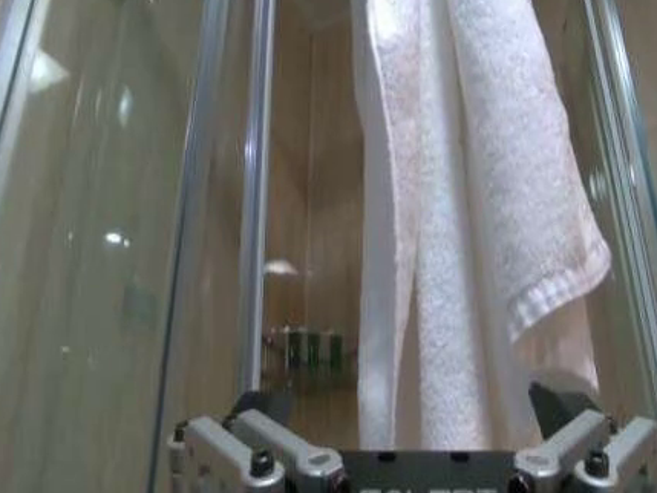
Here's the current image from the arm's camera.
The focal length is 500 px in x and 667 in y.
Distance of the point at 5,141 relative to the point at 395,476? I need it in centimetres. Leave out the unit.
74.4
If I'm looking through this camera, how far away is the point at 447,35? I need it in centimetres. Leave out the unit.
36.6
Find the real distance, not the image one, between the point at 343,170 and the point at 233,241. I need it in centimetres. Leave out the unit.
101.1
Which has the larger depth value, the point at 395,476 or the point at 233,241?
point at 233,241
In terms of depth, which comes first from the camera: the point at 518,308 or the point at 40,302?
point at 518,308
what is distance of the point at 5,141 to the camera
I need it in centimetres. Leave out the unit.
70.8
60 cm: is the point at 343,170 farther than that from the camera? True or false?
true
